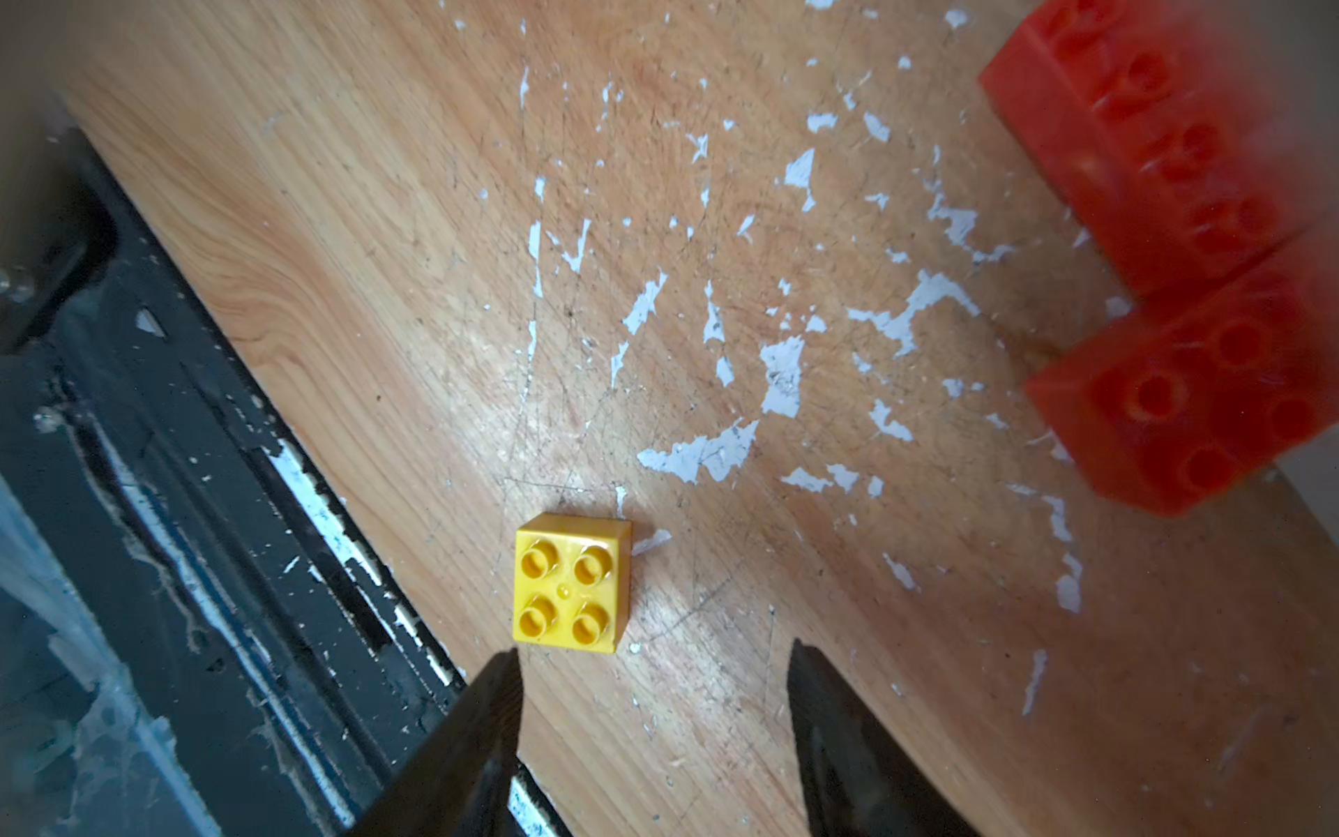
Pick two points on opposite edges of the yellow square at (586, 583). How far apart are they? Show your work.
True size ≈ 3.4 cm
Edges: (515, 580), (629, 585)
Size in pixels = √((629 - 515)² + (585 - 580)²) = 114 px
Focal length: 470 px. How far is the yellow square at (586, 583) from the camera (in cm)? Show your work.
Distance from the camera = focal length · true size / size in pixels = 470 · 3.4 / 114 = 14.0 cm
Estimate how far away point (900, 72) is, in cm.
13.9
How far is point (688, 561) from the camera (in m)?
0.15
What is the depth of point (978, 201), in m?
0.14
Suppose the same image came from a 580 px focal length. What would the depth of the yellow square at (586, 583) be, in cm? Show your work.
Distance from the camera = focal length · true size / size in pixels = 580 · 3.4 / 114 = 17.3 cm
